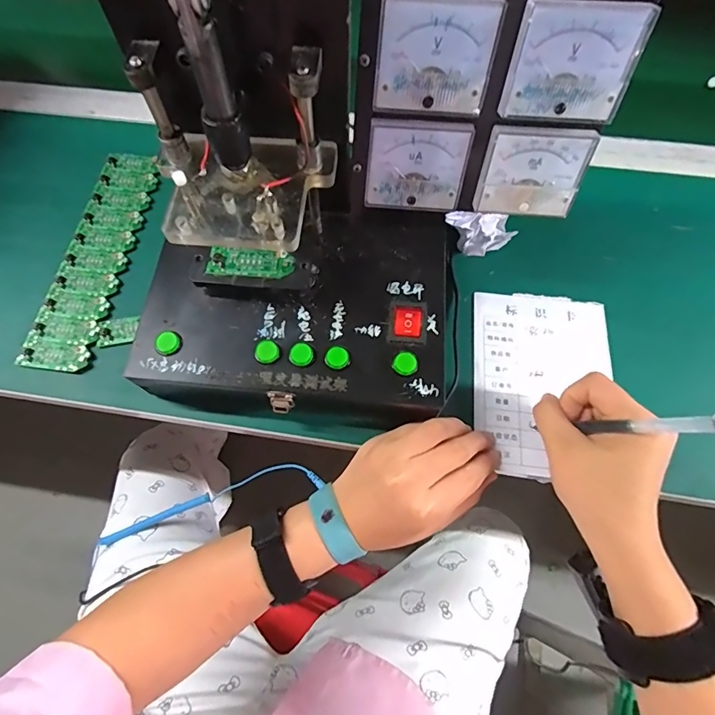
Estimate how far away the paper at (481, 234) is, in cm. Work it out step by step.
Endpoints: (453, 227), (517, 230)
True span ≈ 5.8 cm
Span in pixels = sqrt((517 - 453)^2 + (230 - 227)^2) = 64 px
Focal length ≈ 440 px
Distance from the camera = focal length * true span / span in pixels = 440 * 5.8 / 64 = 39.9 cm
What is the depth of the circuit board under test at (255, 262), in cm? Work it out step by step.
Endpoints: (207, 261), (295, 266)
True span ≈ 6.2 cm
Span in pixels = sqrt((295 - 207)^2 + (266 - 261)^2) = 88 px
Distance from the camera = focal length * true span / span in pixels = 440 * 6.2 / 88 = 31.0 cm
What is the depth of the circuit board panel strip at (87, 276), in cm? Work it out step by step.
Endpoints: (154, 156), (57, 370)
True span ≈ 21.1 cm
Span in pixels = sqrt((154 - 57)^2 + (370 - 156)^2) = 235 px
Distance from the camera = focal length * true span / span in pixels = 440 * 21.1 / 235 = 39.5 cm
